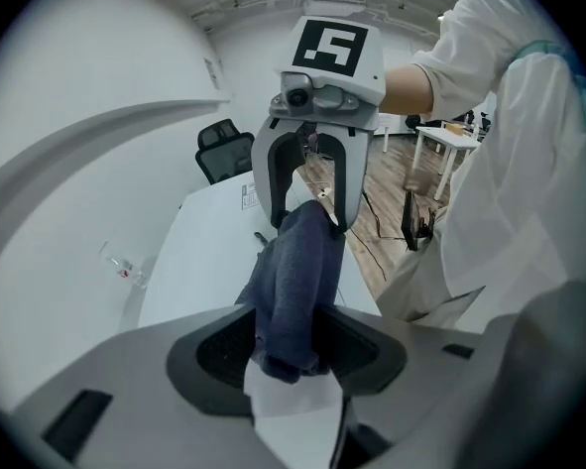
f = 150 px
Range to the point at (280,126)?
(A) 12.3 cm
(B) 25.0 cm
(A) 12.3 cm
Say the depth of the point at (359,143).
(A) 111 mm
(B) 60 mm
(A) 111 mm
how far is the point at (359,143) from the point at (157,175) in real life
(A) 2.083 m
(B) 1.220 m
(B) 1.220 m
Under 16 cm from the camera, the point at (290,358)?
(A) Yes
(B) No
(A) Yes
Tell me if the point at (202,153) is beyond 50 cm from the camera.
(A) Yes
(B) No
(A) Yes
